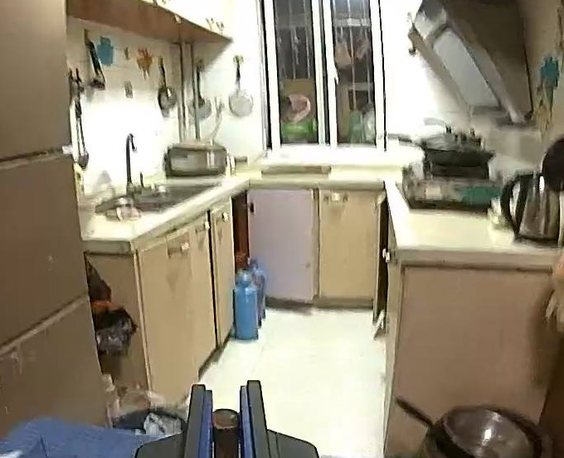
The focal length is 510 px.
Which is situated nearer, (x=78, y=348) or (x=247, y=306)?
(x=78, y=348)

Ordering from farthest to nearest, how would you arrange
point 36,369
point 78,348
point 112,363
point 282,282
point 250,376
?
point 282,282, point 250,376, point 112,363, point 78,348, point 36,369

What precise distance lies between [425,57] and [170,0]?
5.228 feet

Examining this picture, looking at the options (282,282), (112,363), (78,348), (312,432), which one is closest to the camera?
(78,348)

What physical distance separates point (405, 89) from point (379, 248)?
3.497 ft

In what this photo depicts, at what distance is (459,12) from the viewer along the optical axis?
175.5 centimetres

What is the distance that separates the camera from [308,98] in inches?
131.14

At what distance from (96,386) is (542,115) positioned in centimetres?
169.5

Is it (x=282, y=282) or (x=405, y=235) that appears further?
(x=282, y=282)

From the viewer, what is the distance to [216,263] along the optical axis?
2.32 metres

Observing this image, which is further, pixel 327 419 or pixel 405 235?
pixel 327 419

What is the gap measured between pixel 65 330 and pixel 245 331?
65.45 inches

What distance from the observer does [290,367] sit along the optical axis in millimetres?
2362

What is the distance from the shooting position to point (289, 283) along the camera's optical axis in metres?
3.01

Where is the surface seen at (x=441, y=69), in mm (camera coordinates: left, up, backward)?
(-956, 941, -2826)

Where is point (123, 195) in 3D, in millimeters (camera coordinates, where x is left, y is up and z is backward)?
(744, 163, -2340)

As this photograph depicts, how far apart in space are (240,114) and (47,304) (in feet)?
8.08

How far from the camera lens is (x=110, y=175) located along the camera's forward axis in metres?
2.41

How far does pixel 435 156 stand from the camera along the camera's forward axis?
194.9 cm

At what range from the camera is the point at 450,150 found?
190.3cm

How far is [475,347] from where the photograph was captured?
140.3 centimetres

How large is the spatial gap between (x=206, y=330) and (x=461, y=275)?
4.161 ft

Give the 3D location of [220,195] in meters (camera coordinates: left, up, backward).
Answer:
(0.291, 0.158, -2.415)
